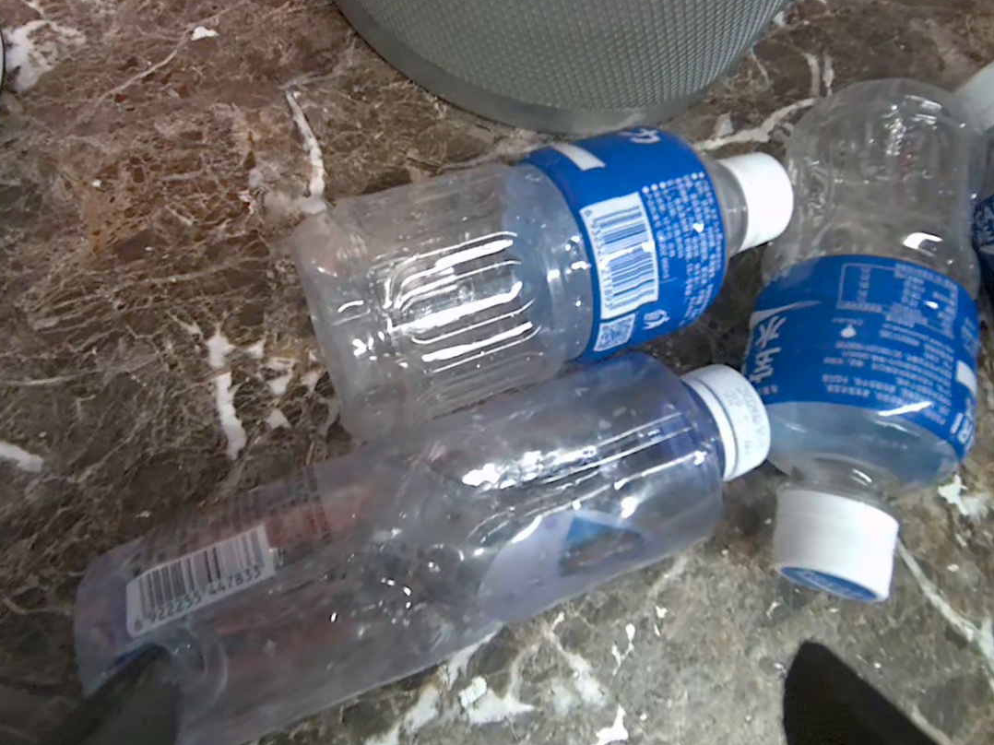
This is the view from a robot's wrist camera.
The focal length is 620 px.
Prompt: From the camera's view, which side of the barcode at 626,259, left or right, is farther from the gripper?
Response: right

Prompt: If the photo were rotated 180 degrees, which side of the barcode would the blue-labelled bottle at 866,321 be on, right or left?
Response: left

Prompt: Which way should the wrist camera pan, left or right, to bring the blue-labelled bottle at 866,321 to the middle of the image?
Response: right

